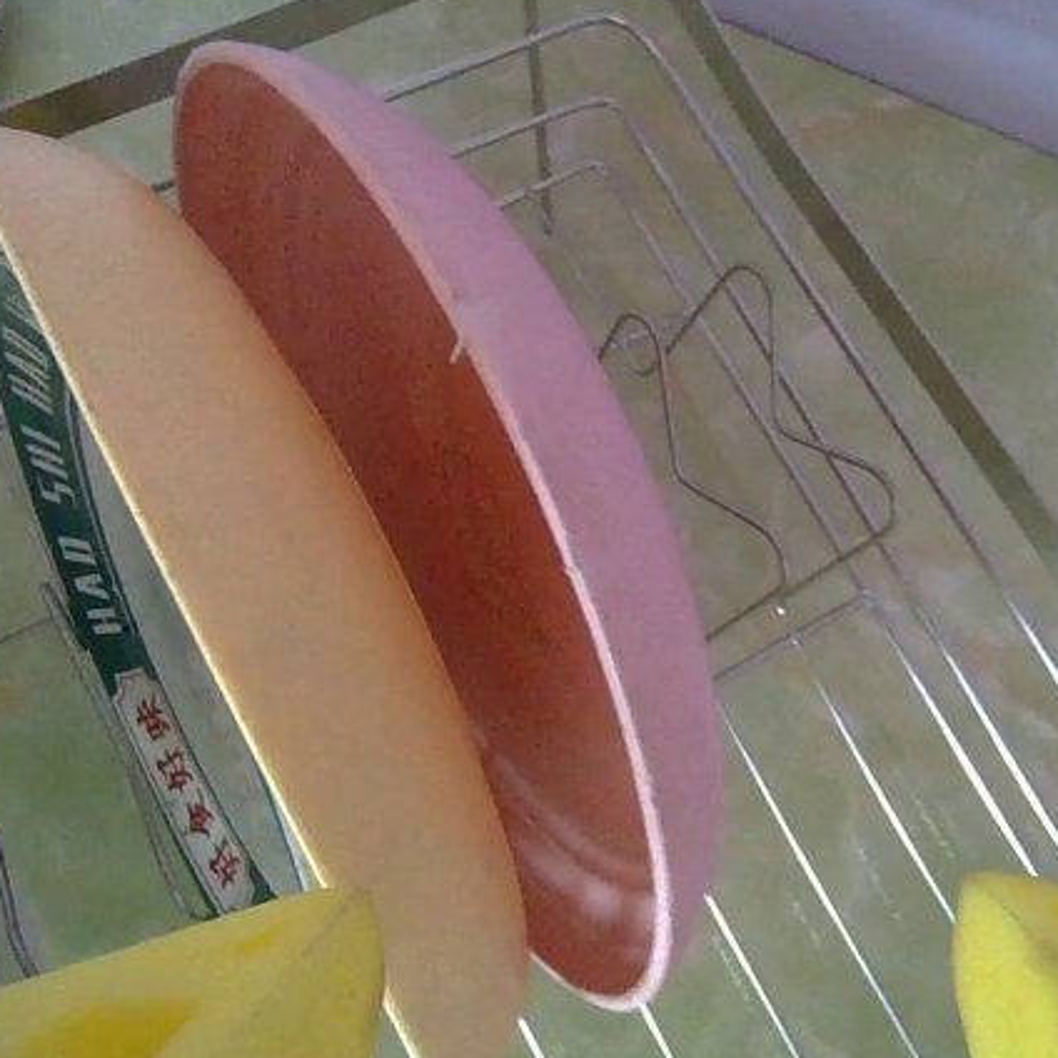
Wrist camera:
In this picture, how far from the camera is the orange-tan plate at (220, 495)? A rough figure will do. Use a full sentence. The orange-tan plate at (220, 495) sits 11 centimetres from the camera.
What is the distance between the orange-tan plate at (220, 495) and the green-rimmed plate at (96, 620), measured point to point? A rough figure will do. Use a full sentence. The direct distance between the orange-tan plate at (220, 495) and the green-rimmed plate at (96, 620) works out to 19 centimetres.
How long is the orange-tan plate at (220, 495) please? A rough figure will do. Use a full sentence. Along its longest axis, the orange-tan plate at (220, 495) measures 14 centimetres.
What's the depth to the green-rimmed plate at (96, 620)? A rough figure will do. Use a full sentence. Seen from the camera, the green-rimmed plate at (96, 620) lies at a depth of 27 centimetres.
